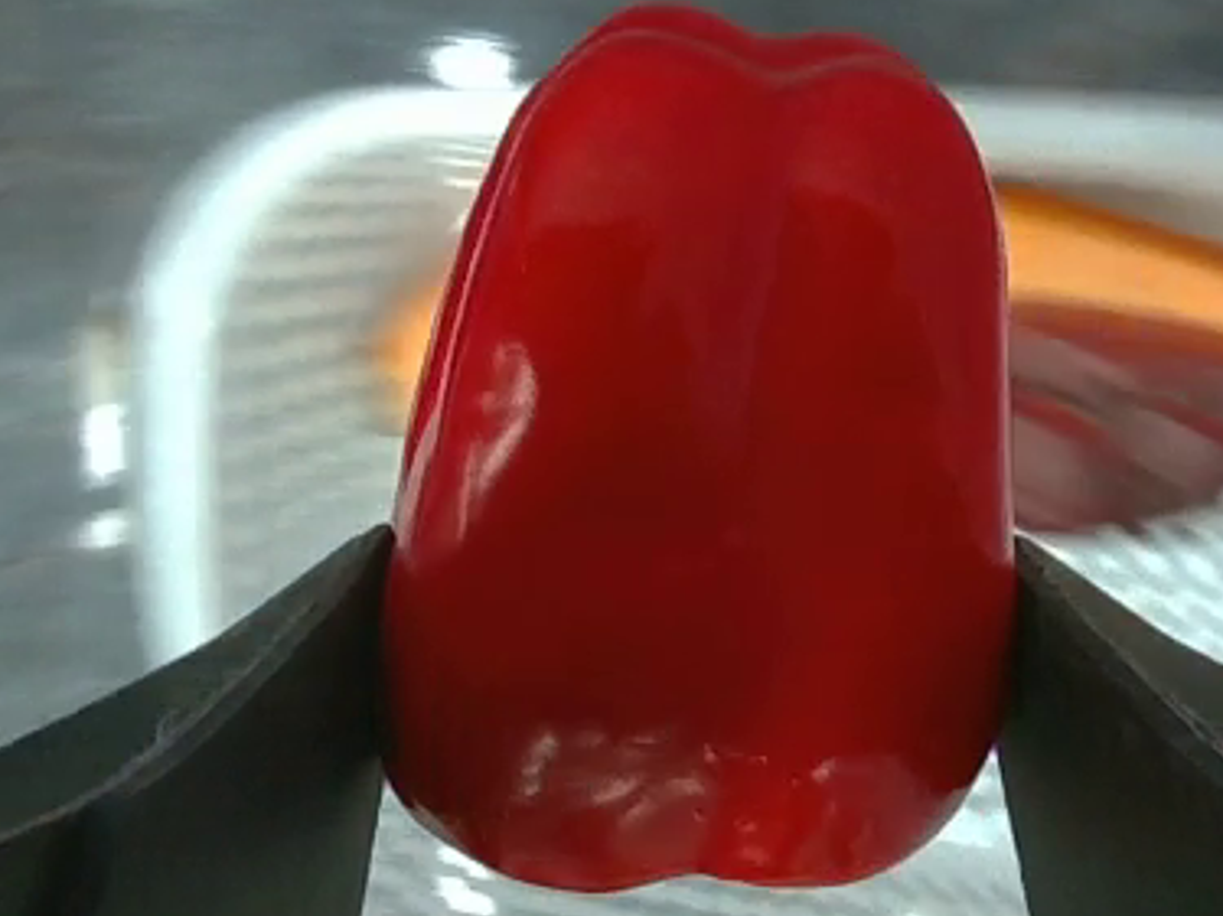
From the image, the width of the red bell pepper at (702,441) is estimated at 5.9 cm.
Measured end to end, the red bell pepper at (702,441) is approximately 8.6 cm.
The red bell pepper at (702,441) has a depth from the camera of 11.9 cm.
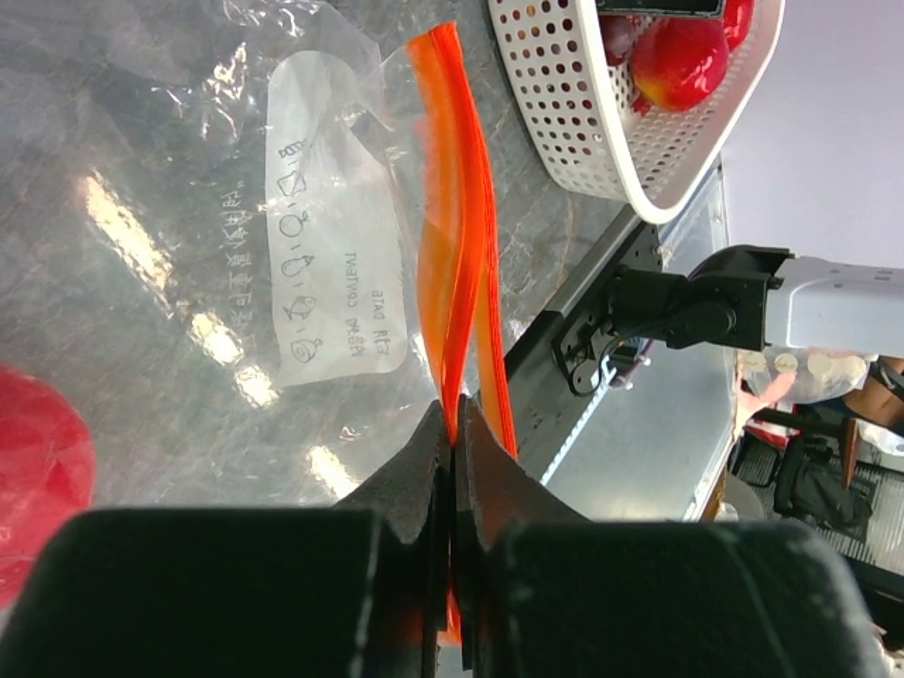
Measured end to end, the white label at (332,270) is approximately 16.8 cm.
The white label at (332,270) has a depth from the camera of 29.9 cm.
